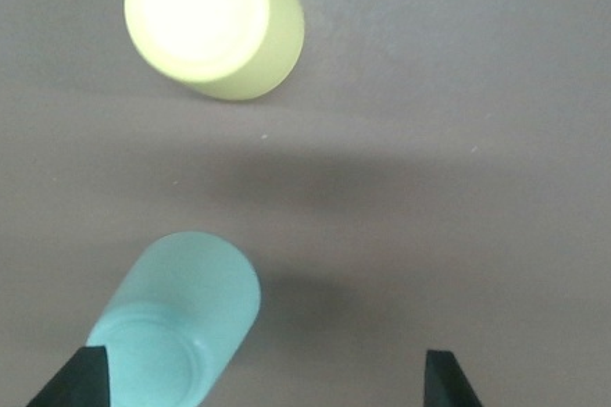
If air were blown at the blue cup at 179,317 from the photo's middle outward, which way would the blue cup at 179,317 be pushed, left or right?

left

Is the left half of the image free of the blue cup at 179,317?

no

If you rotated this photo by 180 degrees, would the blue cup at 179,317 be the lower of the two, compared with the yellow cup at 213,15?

no

